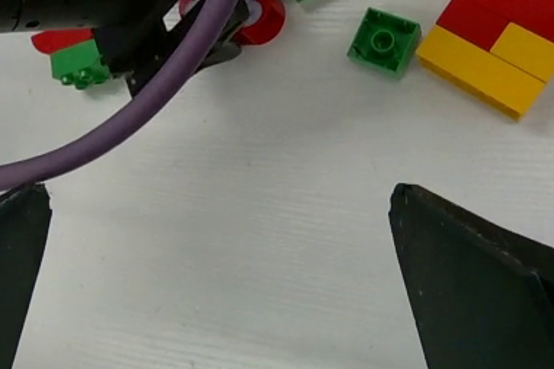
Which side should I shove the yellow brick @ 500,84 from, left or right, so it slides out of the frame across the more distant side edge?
Right

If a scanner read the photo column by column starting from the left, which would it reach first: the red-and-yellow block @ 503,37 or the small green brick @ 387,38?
The small green brick

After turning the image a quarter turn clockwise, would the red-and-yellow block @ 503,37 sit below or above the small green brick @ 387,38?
Below

